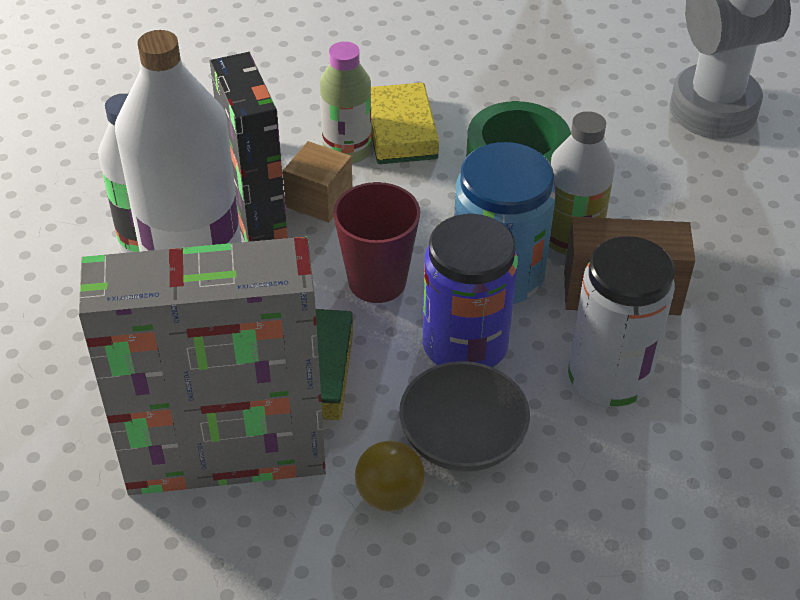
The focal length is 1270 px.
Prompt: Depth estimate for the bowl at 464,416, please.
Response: 109.7 cm

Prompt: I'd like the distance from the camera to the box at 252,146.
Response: 113.2 cm

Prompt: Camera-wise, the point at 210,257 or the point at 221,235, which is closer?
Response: The point at 210,257

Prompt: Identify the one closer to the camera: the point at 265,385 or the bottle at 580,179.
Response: The point at 265,385

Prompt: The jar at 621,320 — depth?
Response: 101.9 cm

